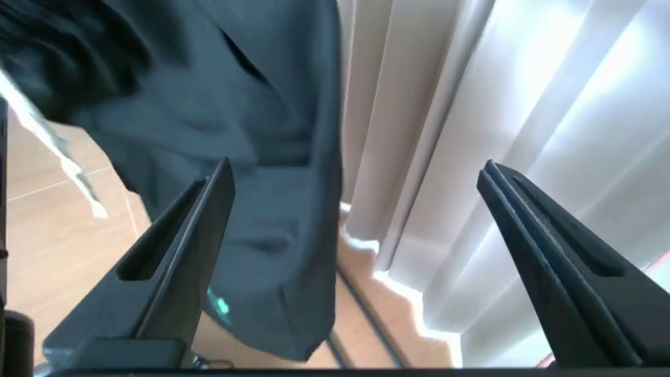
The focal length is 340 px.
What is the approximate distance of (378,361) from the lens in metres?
1.100

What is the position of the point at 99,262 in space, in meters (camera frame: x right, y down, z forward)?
(-0.851, 0.266, 1.234)

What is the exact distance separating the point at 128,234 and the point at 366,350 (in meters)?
1.001

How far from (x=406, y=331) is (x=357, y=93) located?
2.685 ft

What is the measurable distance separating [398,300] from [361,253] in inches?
8.72

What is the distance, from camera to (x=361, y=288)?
1259 millimetres

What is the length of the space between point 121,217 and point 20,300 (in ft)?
1.314

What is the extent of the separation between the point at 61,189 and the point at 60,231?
0.736ft

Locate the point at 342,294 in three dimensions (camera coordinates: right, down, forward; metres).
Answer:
(0.043, 0.382, 1.232)

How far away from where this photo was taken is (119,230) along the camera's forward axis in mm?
1320

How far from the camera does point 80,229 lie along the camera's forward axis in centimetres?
130.0

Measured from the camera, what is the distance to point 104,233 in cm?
130.5

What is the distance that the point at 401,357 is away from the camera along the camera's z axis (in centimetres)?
112.0

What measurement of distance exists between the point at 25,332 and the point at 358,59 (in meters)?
0.782

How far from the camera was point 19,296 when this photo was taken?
1.112 m

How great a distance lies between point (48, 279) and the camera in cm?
116.6

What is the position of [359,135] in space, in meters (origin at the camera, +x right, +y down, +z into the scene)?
(0.085, -0.161, 1.008)

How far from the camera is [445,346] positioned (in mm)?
1145
